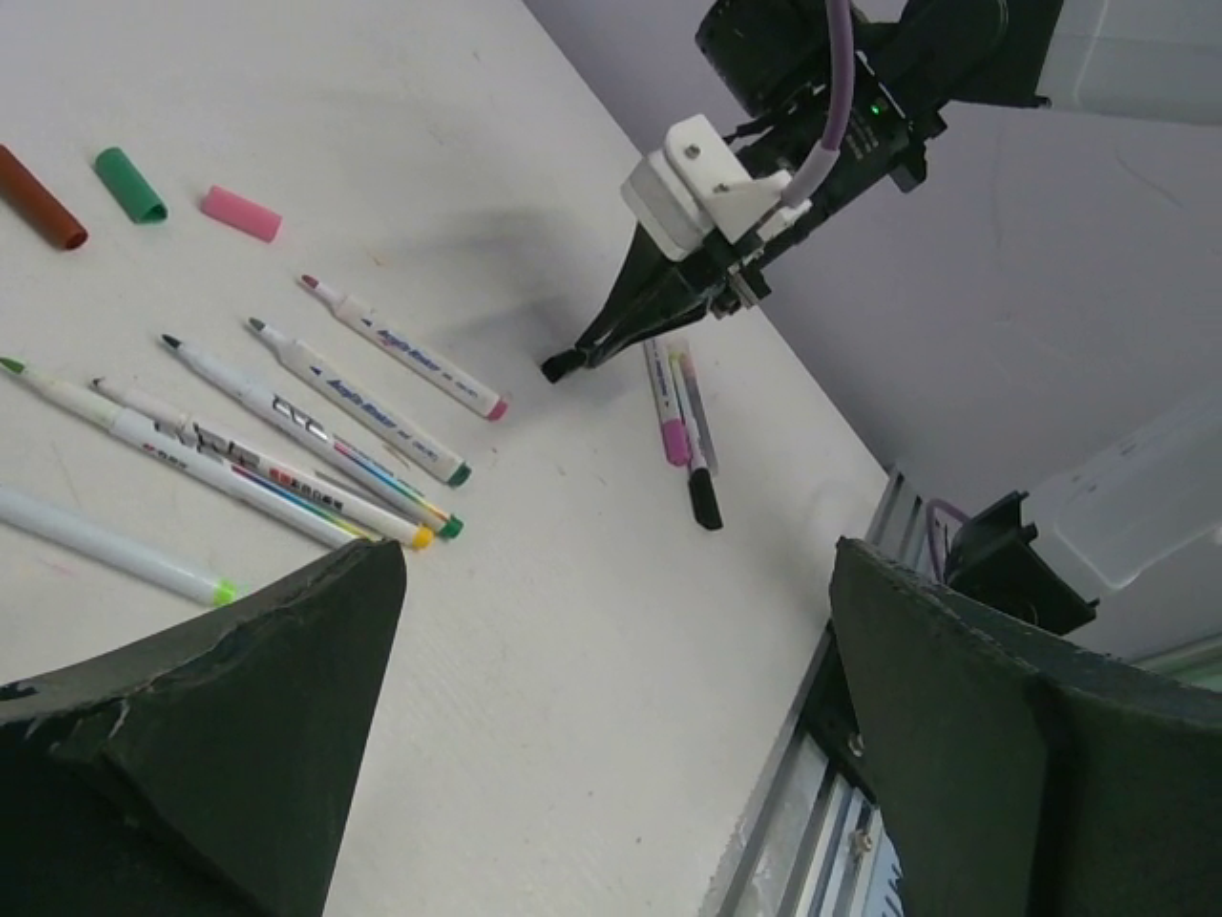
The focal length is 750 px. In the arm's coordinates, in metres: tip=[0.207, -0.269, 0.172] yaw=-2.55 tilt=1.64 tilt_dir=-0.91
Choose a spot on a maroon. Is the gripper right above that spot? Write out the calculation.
Maroon: at (39, 197)
Spot straight below the gripper: (297, 786)
Offset right in the image ~ -0.160 m
Offset up in the image ~ 0.162 m
Image right, in the arm's axes = (cos(yaw), sin(yaw)) = (cos(-2.55), sin(-2.55)) = (-0.830, -0.558)
Image up, in the arm's axes = (-sin(yaw), cos(yaw)) = (0.558, -0.830)
Move = offset right * image right + offset up * image up = -0.160 * (-0.830, -0.558) + 0.162 * (0.558, -0.830) = (0.223, -0.045) m
Target = tip + move = (0.207, -0.269) + (0.223, -0.045) = (0.430, -0.314) m
Distance to move = sqrt(0.223**2 + (-0.045)**2) = 0.227 m
Lined up (within 0.02 m)? 0.227 >= 0.02, so no
